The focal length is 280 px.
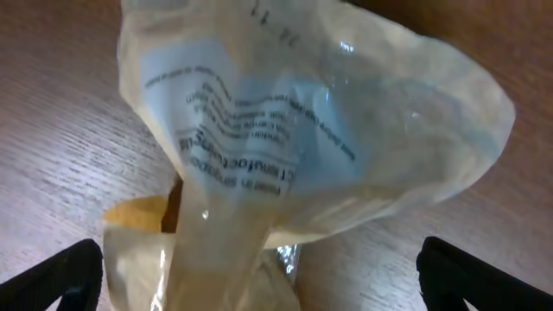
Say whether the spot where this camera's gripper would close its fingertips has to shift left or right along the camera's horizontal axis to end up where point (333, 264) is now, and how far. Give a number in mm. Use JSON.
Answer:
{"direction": "right", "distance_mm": 29}

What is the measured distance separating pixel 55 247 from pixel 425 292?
7.16 inches

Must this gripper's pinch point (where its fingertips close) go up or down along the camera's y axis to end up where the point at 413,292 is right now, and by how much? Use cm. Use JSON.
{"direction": "down", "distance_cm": 3.4}

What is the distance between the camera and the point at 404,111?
79mm

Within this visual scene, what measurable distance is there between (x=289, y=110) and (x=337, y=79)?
0.056ft

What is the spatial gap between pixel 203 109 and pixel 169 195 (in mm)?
80

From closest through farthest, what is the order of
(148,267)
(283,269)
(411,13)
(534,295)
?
(534,295) < (148,267) < (411,13) < (283,269)

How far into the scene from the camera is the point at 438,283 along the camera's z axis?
0.288 ft

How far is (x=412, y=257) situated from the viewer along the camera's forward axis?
0.439 ft

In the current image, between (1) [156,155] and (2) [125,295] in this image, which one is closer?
(2) [125,295]

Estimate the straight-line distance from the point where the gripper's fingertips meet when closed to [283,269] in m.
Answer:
0.040

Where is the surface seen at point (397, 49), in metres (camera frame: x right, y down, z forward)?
(0.035, -0.031, 0.080)

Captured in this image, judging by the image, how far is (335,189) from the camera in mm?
79

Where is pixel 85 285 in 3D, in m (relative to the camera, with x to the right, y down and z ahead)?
(-0.047, 0.032, 0.069)

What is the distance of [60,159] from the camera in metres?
0.138

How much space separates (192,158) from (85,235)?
120 mm

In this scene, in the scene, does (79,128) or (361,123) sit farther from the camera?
(79,128)

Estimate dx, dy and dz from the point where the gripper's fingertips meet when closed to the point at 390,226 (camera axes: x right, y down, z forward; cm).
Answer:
(5.4, -0.1, 3.5)

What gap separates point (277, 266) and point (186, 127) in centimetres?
8.0

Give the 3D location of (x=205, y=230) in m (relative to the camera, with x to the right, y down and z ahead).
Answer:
(-0.018, 0.019, 0.071)

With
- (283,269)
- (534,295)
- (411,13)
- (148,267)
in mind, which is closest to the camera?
(534,295)

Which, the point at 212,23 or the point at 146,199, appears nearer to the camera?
the point at 212,23

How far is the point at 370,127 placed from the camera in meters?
0.078

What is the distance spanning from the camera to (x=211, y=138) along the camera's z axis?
7.1 cm

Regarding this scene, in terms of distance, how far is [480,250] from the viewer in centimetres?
12.9

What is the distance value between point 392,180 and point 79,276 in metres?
0.083

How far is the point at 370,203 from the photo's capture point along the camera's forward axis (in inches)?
3.21
